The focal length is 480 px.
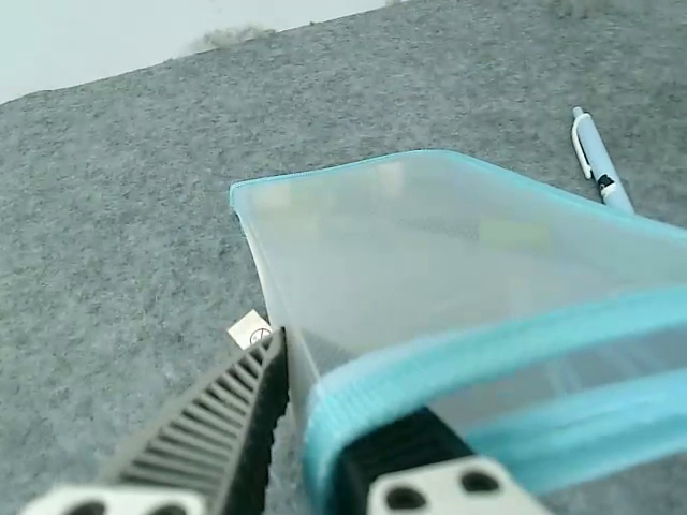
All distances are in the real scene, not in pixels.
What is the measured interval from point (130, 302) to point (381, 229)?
0.460 feet

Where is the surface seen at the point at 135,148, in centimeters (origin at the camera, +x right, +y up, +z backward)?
(-14.6, 7.8, -34.3)

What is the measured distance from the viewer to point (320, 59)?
39.9cm

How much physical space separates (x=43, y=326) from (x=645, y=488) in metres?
0.286

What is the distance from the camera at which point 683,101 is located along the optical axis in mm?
322

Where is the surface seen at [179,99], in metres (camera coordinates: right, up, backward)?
(-0.126, 0.124, -0.376)

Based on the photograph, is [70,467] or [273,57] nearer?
[70,467]

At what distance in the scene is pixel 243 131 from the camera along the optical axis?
0.345m

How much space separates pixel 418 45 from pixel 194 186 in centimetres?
22.3

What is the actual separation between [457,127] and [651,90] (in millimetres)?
136

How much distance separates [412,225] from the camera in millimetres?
248

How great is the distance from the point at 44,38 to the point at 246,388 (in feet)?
1.312

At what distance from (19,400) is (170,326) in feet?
0.247

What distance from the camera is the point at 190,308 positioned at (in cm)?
25.5

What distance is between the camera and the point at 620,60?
0.360m

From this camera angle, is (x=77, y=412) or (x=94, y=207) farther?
(x=94, y=207)

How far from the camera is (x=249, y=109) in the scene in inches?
14.22

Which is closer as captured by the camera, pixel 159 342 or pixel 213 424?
pixel 213 424

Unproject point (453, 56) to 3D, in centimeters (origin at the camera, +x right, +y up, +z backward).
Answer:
(8.8, 16.2, -38.7)

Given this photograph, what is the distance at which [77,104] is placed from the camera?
385 millimetres

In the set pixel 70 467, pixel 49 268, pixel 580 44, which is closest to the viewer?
pixel 70 467

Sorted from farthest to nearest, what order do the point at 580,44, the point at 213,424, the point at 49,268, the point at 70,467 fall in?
the point at 580,44 > the point at 49,268 > the point at 70,467 > the point at 213,424

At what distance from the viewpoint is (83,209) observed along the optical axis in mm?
309
